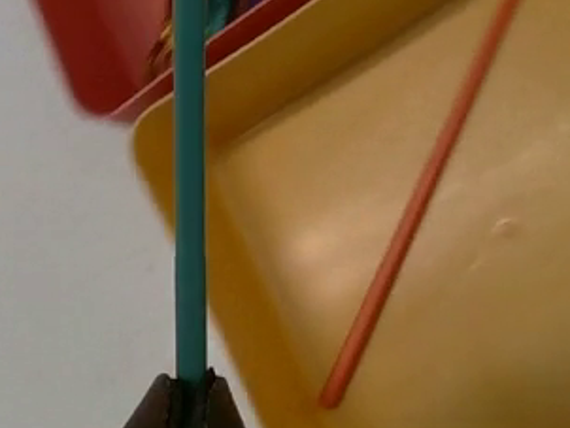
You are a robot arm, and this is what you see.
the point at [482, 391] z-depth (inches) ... 10.8
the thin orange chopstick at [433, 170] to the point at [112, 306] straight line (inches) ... 6.1
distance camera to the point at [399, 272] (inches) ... 11.4
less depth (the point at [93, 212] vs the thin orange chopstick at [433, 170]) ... thin orange chopstick at [433, 170]
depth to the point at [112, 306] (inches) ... 13.2
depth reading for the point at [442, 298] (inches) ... 11.2
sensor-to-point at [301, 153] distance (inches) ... 12.1
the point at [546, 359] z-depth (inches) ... 10.6
